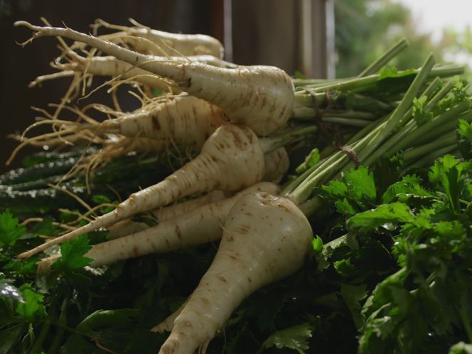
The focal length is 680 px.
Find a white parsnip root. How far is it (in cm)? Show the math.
Pixel: (207, 81)
Edges: (16, 21), (291, 109)
Apparent size = sqrt((291 - 16)^2 + (109 - 21)^2) = 289 px
Physical size: about 23.0 cm
Depth = focal length * physical size / apparent size = 680 * 23.0 / 289 = 54.1 cm
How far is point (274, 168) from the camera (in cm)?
59.3
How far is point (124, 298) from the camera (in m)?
0.536
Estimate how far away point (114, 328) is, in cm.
46.2
